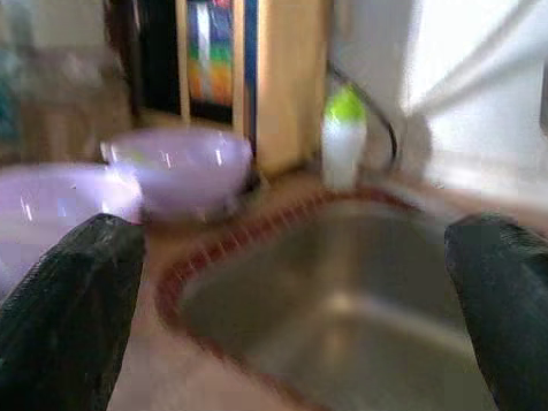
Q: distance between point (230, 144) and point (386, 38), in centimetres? Roughly 24 centimetres.
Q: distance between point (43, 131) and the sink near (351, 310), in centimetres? Roughly 42 centimetres.
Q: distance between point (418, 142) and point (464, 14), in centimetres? Roughly 15 centimetres.
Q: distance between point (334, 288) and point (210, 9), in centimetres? Roughly 35 centimetres.
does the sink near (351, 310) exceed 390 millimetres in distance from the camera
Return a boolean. True
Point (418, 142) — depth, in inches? Roughly 23 inches.
